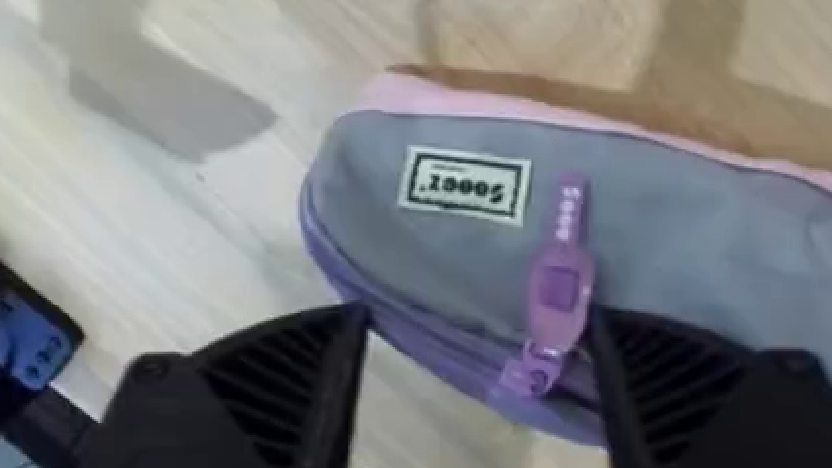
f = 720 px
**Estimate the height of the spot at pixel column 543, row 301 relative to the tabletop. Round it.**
roughly 3 in

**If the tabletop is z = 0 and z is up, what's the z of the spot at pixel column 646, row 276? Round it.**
roughly 3 in

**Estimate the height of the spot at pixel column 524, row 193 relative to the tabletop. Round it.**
roughly 2 in

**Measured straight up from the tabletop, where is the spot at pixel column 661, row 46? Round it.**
roughly 0 in

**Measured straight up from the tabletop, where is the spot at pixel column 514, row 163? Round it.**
roughly 2 in

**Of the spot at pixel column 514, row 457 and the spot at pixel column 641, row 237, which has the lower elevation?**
the spot at pixel column 514, row 457

